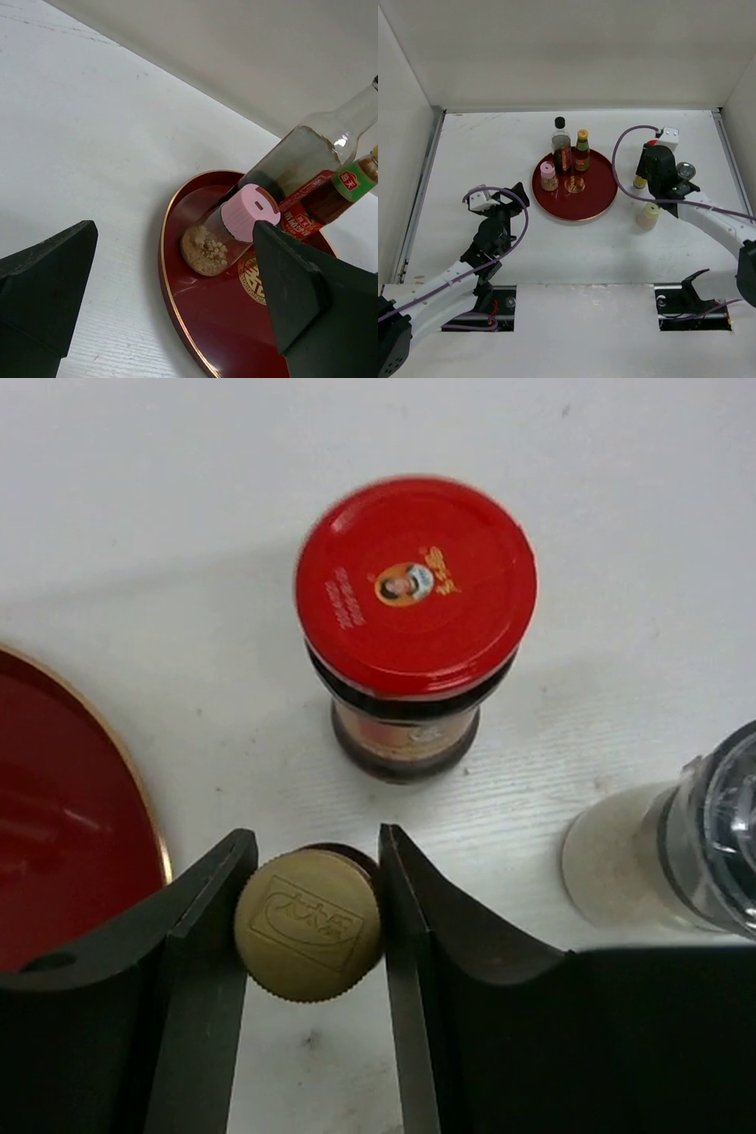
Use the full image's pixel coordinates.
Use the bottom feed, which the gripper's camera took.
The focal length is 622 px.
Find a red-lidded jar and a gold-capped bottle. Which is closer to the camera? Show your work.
Red-lidded jar: pixel (415, 614), depth ≈ 16.6 cm
Gold-capped bottle: pixel (307, 923), depth ≈ 10.8 cm
Comparison: 10.8 < 16.6
Answer: gold-capped bottle
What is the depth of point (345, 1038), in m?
0.265
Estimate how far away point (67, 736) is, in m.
0.304
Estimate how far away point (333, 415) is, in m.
0.343
